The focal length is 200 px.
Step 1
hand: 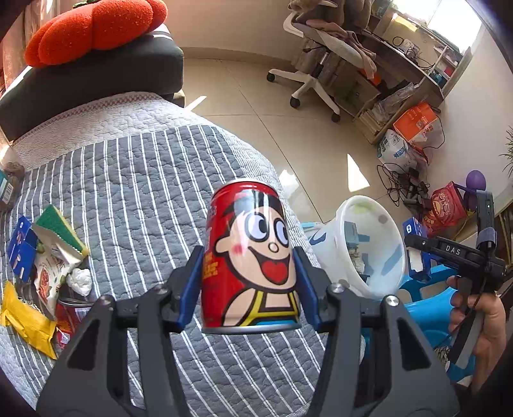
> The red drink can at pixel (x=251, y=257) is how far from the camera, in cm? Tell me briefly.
Somewhere near 9.1 cm.
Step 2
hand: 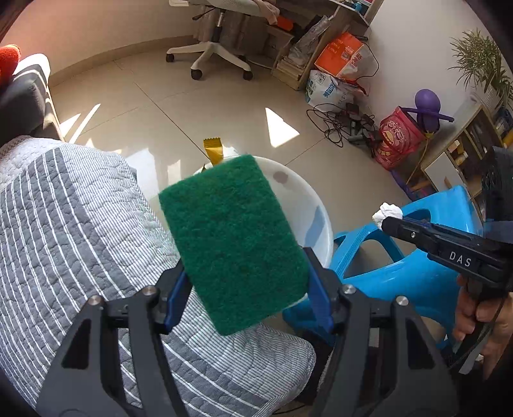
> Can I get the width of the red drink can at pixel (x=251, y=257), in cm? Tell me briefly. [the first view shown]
Just about 4.8 cm.
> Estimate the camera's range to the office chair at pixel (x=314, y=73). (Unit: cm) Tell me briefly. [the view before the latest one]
Roughly 106.4 cm.
